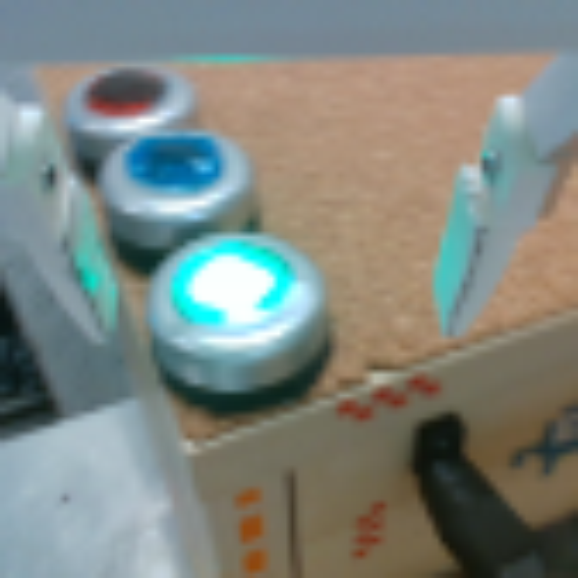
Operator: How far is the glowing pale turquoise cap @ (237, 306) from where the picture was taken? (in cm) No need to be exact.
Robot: Roughly 26 cm
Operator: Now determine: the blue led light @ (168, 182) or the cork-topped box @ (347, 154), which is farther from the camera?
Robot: The cork-topped box
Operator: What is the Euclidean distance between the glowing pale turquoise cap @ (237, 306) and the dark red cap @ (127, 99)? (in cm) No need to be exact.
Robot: Roughly 16 cm
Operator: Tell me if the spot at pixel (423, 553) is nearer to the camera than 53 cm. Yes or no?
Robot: Yes
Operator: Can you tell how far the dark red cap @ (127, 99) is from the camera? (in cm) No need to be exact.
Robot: Roughly 37 cm
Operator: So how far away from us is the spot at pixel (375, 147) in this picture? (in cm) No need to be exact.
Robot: Roughly 39 cm
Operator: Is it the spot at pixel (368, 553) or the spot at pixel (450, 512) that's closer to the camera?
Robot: The spot at pixel (450, 512)
